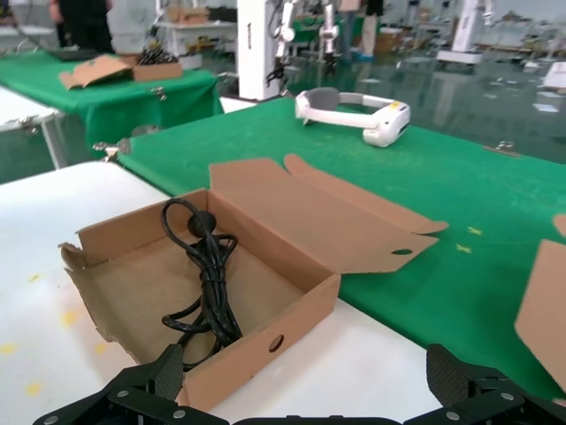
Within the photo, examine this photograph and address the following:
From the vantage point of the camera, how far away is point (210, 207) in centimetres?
48.7

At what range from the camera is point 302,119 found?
2.808 ft

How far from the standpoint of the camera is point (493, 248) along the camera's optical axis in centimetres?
45.0

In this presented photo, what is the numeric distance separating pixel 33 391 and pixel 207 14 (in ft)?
13.946

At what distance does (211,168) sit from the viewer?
0.518 metres

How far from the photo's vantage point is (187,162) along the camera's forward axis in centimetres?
63.9

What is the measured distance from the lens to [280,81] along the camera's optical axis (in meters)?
2.635

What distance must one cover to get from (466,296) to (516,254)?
0.404 ft

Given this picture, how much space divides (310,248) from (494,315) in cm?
20.3

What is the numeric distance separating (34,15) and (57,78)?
237.3 centimetres

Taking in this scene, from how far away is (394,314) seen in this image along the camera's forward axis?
35.9 centimetres

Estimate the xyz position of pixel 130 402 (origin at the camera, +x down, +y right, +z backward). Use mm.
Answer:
(53, -44, -97)

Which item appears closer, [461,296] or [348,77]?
[461,296]

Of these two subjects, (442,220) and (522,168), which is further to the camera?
(522,168)

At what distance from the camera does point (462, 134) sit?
2.929 metres

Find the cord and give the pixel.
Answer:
[208,275]

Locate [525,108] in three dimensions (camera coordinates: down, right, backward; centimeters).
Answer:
(-108.2, 246.9, -350.8)

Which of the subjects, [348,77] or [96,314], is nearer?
[96,314]
